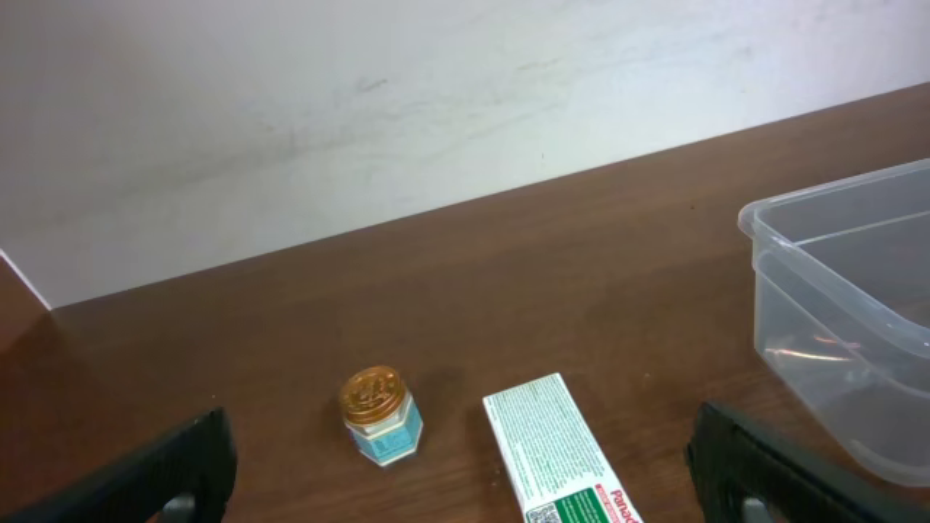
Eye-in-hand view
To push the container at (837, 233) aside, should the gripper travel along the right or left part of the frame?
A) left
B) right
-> B
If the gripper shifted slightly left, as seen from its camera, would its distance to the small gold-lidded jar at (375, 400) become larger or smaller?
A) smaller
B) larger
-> A
